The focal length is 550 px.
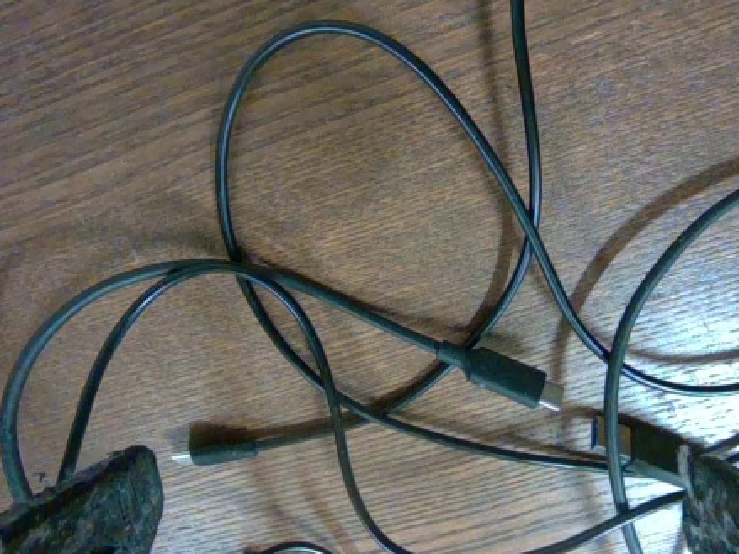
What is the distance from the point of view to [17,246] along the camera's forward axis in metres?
0.192

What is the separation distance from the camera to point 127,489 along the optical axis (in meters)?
0.088

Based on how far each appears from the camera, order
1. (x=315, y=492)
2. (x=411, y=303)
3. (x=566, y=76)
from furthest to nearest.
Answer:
(x=315, y=492) > (x=411, y=303) > (x=566, y=76)

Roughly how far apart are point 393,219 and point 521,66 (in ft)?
0.192

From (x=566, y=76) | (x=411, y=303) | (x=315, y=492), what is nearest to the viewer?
(x=566, y=76)

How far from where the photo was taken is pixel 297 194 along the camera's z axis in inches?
6.87

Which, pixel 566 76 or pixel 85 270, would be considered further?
pixel 85 270

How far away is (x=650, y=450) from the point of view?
176mm

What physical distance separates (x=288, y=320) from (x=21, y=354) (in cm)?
9.7

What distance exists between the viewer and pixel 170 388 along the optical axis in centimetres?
19.8

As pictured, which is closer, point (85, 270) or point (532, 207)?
point (532, 207)

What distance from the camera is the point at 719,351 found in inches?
6.63

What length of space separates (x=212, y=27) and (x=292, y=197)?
0.054 meters

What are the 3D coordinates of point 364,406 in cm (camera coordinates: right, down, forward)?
(-0.1, 4.5, 19.0)

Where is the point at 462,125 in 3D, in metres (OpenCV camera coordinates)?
(0.027, -0.044, 0.157)

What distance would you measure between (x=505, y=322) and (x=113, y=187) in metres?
0.133

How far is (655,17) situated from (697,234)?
6.4 cm

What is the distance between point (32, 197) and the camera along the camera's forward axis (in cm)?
18.7

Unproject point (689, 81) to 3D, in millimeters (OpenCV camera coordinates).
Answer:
(93, -57, 150)

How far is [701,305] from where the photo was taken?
16.6cm

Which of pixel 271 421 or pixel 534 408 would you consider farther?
pixel 271 421

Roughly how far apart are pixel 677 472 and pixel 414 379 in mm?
95

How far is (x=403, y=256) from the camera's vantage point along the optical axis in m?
0.175
